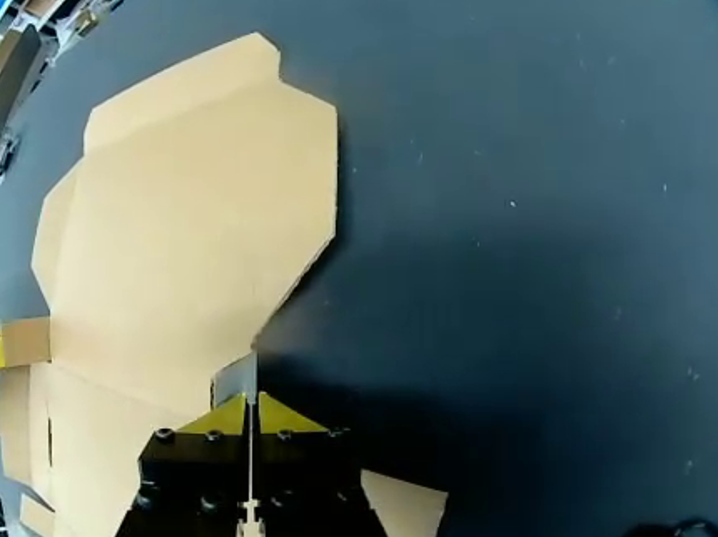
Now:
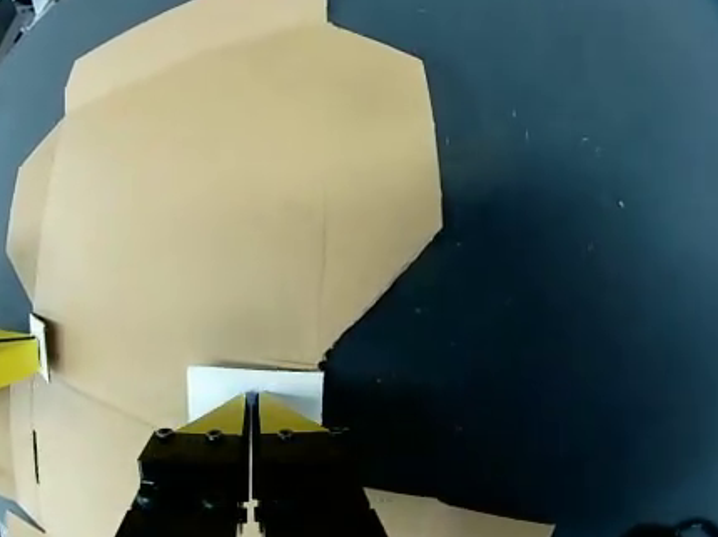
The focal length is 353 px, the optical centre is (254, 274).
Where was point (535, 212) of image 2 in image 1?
[422, 221]
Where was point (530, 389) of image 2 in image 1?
[419, 367]
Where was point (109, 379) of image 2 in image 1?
[110, 367]
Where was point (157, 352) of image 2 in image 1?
[146, 342]
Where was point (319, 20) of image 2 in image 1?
[272, 77]
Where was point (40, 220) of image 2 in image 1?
[63, 243]
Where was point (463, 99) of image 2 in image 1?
[370, 135]
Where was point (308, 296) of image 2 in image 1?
[246, 294]
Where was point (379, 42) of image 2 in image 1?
[312, 95]
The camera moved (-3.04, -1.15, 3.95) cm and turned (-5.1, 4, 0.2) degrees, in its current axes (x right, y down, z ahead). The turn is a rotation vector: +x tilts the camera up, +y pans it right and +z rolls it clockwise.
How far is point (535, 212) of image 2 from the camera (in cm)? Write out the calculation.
In image 1: (422, 221)
Lens distortion: too large to triangulate
Estimated depth ≈ 7.8 cm
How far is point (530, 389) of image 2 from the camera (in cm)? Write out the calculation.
In image 1: (419, 367)
Lens distortion: too large to triangulate
Estimated depth ≈ 7.3 cm
